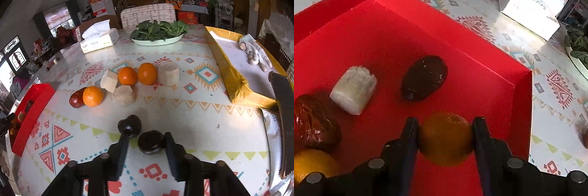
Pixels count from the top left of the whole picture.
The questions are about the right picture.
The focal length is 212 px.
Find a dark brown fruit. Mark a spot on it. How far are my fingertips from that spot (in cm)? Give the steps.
Where the fingertips would meet: pixel (445, 122), depth ≈ 13.1 cm
Dark brown fruit: pixel (424, 77), depth ≈ 17.7 cm
Ahead = object depth − fingertip depth = 17.7 − 13.1 = 4.6 cm
Right of the fingertips ≈ -1.7 cm
Down from the fingertips ≈ -2.6 cm
Distance = √(ahead² + right² + down²) = √(4.6² + (-1.7)² + (-2.6)²) = 5.6 cm
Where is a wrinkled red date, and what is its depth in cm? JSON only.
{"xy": [317, 123], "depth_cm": 11.0}
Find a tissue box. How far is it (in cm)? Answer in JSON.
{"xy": [532, 4], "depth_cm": 40.9}
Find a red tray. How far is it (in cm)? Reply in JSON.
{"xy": [501, 97], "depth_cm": 24.0}
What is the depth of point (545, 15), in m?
0.417
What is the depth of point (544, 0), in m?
0.426
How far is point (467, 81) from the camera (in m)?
0.233
